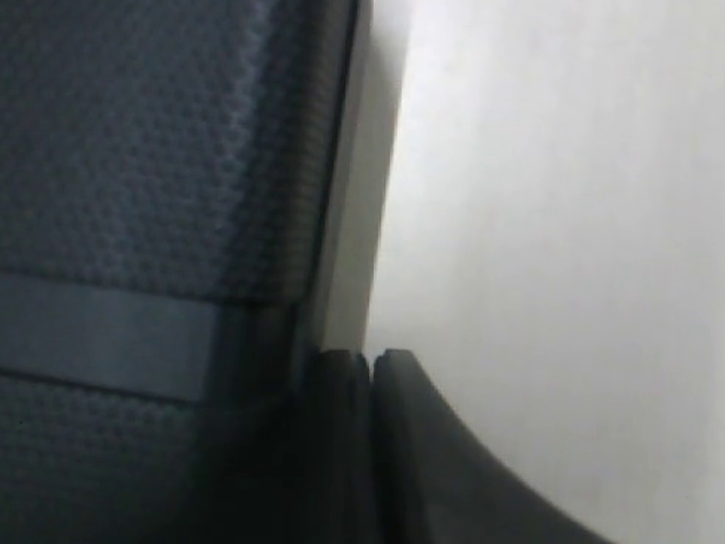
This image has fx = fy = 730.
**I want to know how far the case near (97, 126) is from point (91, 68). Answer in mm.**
About 8 mm.

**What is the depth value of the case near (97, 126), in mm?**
About 98 mm.

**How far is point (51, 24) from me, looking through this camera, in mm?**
About 98 mm.

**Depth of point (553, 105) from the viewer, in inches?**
About 5.4 in.

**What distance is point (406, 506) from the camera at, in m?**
About 0.073 m.

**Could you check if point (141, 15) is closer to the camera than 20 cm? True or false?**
True.

